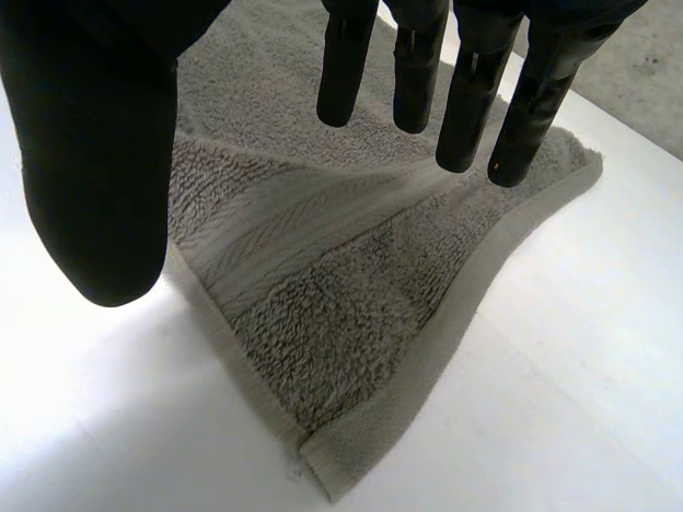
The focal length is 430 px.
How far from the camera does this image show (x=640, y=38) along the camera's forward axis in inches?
21.71

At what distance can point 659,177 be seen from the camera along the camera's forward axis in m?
0.522

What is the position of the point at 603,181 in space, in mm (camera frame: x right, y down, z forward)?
(296, -85, 484)

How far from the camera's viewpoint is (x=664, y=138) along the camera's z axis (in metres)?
0.573

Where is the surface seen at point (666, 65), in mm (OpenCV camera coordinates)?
(414, -244, 545)

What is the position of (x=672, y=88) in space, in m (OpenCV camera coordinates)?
(0.425, -0.216, 0.549)

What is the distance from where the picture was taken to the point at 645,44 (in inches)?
21.71

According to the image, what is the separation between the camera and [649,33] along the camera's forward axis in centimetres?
54.5

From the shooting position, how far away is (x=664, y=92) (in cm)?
55.6

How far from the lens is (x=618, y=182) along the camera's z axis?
0.494m

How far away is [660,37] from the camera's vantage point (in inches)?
21.26

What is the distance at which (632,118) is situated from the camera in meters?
0.588
